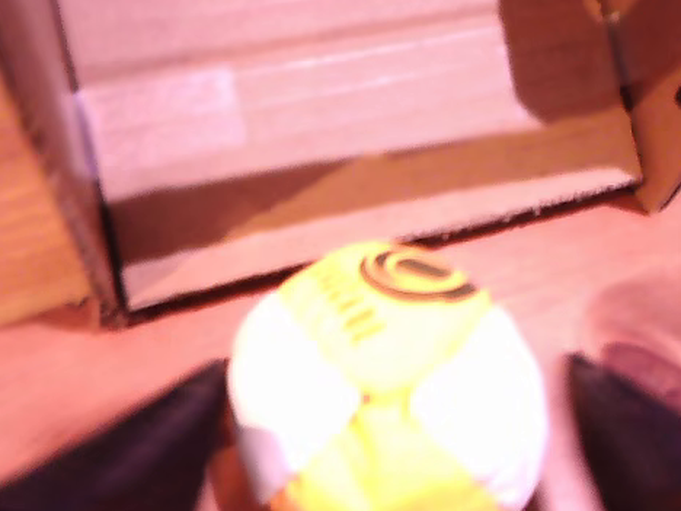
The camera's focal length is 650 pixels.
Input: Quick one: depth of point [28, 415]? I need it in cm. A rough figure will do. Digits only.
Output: 14
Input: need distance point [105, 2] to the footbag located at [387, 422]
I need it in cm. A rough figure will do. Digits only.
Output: 11
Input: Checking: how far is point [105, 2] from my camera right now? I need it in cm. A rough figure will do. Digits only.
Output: 14
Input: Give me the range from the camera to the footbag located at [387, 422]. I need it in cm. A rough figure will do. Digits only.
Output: 10
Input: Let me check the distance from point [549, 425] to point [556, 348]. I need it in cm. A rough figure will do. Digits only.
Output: 2
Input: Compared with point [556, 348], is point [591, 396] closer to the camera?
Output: yep
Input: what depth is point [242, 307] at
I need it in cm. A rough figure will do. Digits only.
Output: 16
